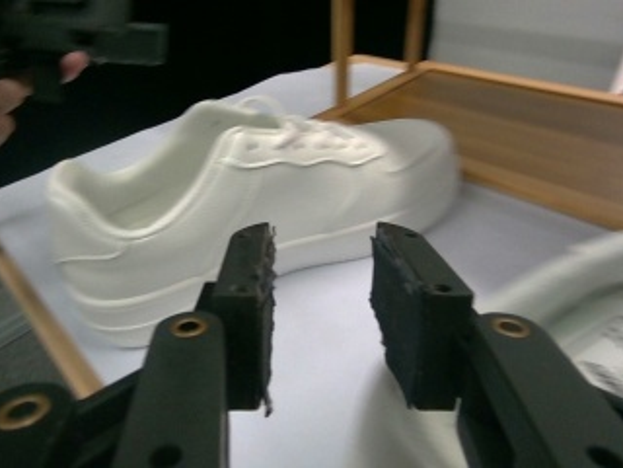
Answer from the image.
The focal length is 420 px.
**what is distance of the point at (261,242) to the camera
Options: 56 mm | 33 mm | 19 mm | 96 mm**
96 mm

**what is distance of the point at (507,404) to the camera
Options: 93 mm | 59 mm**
59 mm

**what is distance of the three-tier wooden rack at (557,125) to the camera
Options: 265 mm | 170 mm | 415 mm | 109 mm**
415 mm

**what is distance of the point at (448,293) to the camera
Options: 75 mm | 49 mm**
75 mm

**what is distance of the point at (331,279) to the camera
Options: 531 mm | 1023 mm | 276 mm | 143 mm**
276 mm

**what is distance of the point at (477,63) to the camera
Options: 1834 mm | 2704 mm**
1834 mm

